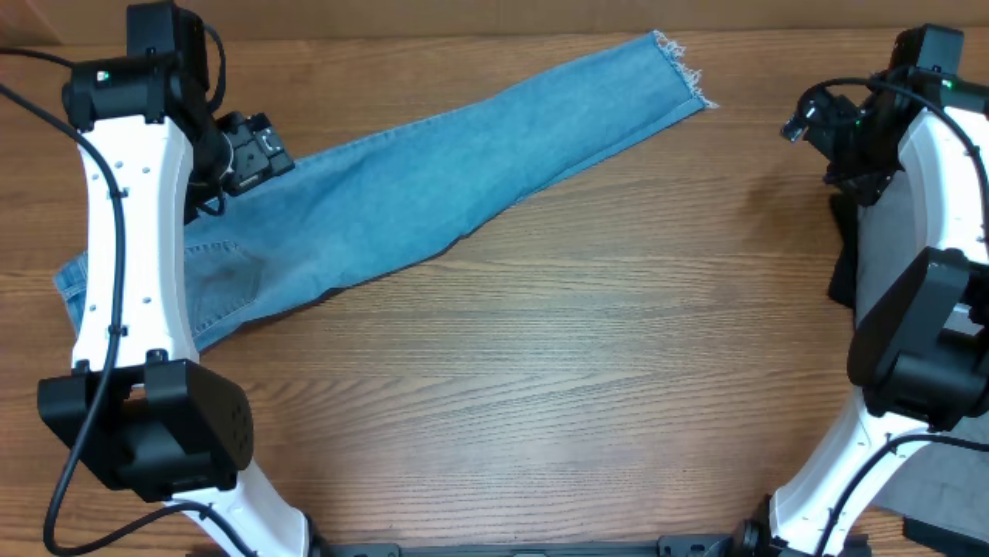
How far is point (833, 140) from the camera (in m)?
0.80
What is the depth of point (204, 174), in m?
0.63
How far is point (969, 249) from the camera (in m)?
0.51
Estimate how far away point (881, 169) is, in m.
0.81
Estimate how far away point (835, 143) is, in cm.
79.2
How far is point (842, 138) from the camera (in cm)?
77.8
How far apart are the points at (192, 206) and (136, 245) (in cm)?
22.2
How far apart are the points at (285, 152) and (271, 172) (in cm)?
2.6
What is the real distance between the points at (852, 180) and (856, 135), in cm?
7.1
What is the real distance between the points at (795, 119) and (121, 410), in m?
0.74
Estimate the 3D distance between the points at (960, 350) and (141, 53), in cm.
67.1
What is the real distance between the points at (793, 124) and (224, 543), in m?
0.74
